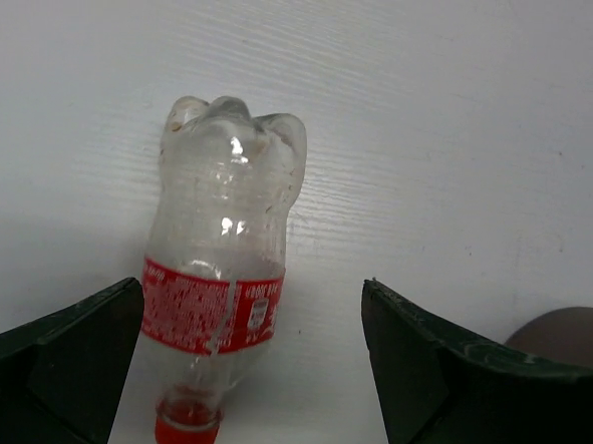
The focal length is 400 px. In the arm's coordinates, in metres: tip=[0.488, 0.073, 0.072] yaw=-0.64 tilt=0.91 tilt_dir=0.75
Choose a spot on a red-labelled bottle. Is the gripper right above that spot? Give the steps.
Red-labelled bottle: pixel (220, 291)
Where the gripper would land: (250, 288)
Gap right in the picture ≈ -0.012 m
Gap up in the picture ≈ -0.001 m
Picture right, in the arm's axes = (cos(yaw), sin(yaw)) = (cos(-0.64), sin(-0.64)) = (0.802, -0.597)
Picture up, in the arm's axes = (-sin(yaw), cos(yaw)) = (0.597, 0.802)
Move = gap right * picture right + gap up * picture up = -0.012 * (0.802, -0.597) + (-0.001) * (0.597, 0.802) = (-0.010, 0.006) m
New position = tip + move = (0.488, 0.073) + (-0.010, 0.006) = (0.478, 0.079) m
Length of the move = sqrt((-0.010)^2 + 0.006^2) = 0.012 m
Lined up (within 0.02 m)? 0.012 < 0.02, so yes
